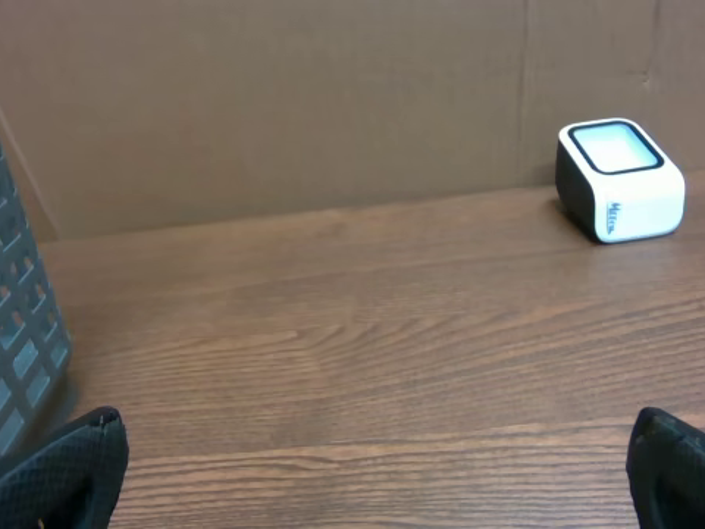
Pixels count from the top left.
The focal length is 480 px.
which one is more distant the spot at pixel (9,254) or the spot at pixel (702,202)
the spot at pixel (702,202)
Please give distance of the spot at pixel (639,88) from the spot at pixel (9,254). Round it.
64 centimetres
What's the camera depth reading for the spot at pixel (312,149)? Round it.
61 centimetres
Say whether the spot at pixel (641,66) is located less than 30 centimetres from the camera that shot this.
no
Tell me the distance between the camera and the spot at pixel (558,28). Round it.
52 centimetres
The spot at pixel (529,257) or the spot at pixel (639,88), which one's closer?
the spot at pixel (529,257)
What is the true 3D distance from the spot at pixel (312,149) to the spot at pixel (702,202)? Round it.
45 centimetres
